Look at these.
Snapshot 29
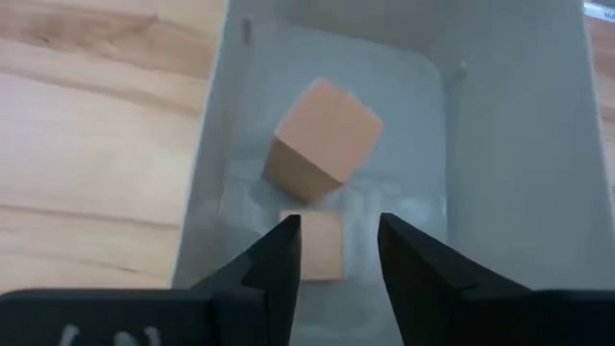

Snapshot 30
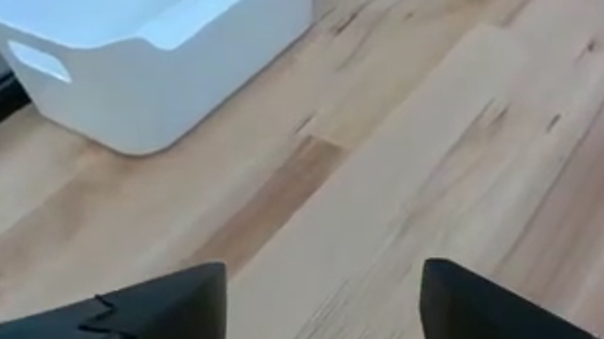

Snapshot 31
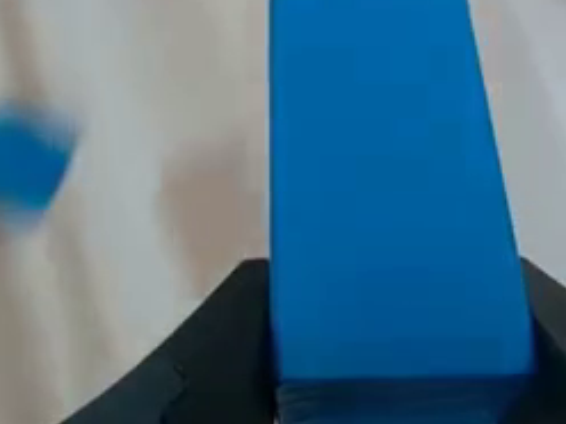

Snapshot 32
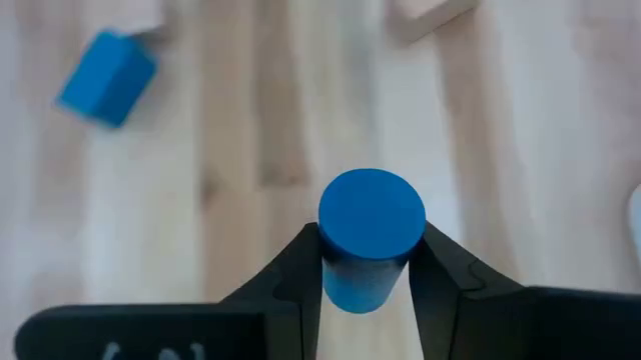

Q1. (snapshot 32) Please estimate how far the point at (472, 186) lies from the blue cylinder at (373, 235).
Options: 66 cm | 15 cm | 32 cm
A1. 15 cm

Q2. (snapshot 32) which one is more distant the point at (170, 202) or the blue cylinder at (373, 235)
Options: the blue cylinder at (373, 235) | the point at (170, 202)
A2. the point at (170, 202)

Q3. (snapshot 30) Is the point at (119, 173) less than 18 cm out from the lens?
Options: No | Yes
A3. No

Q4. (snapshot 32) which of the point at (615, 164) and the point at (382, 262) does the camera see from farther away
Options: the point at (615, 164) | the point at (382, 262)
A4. the point at (615, 164)

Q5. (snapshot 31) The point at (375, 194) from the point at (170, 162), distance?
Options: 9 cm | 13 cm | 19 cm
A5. 19 cm

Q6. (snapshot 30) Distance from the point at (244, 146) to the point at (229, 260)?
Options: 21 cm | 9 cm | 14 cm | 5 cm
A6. 9 cm

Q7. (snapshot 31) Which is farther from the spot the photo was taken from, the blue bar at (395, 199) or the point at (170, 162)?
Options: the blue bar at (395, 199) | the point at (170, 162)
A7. the point at (170, 162)

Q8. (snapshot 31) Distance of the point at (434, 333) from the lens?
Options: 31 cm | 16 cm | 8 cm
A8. 8 cm

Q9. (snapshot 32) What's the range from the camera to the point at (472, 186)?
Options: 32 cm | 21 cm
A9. 21 cm

